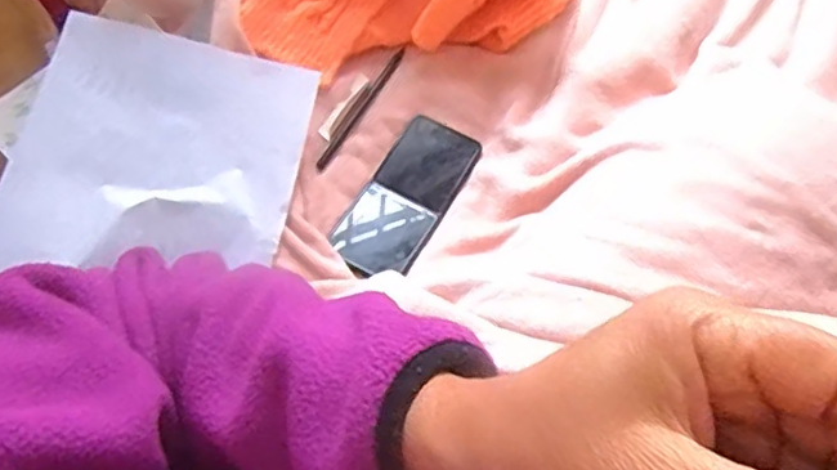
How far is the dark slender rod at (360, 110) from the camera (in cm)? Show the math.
Endpoints: (400, 49), (315, 168)
True size ~ 13.6 cm
Size in the image = sqrt((400 - 315)**2 + (168 - 49)**2) = 146 px
Focal length ~ 730 px
Distance = focal length * true size / size in the image = 730 * 13.6 / 146 = 68.0 cm
